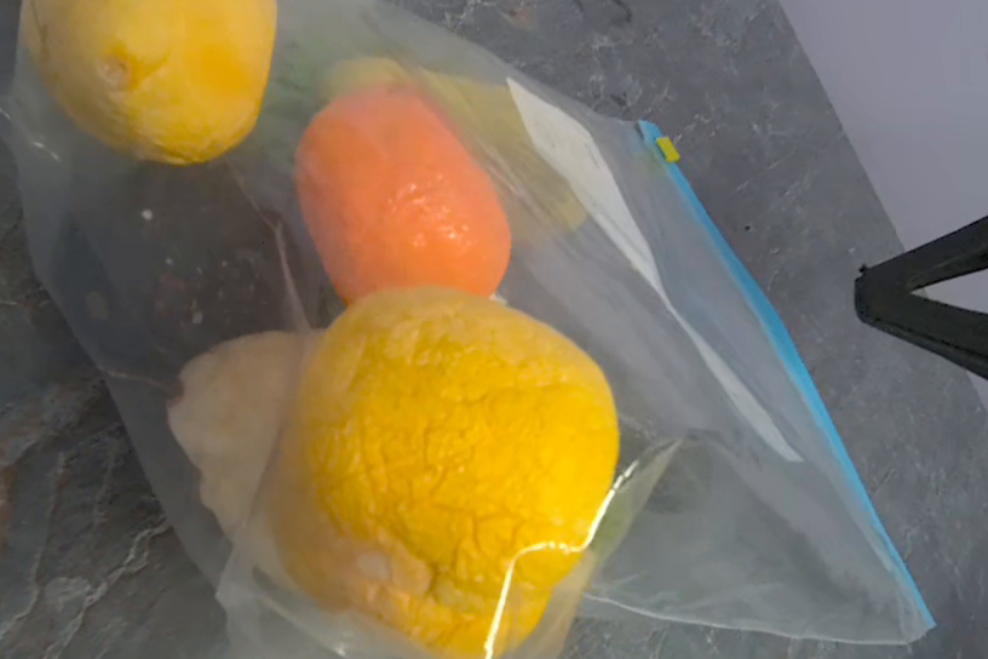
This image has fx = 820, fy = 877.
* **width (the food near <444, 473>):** 54 mm
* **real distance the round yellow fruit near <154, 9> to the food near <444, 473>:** 112 mm
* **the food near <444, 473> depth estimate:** 130 mm
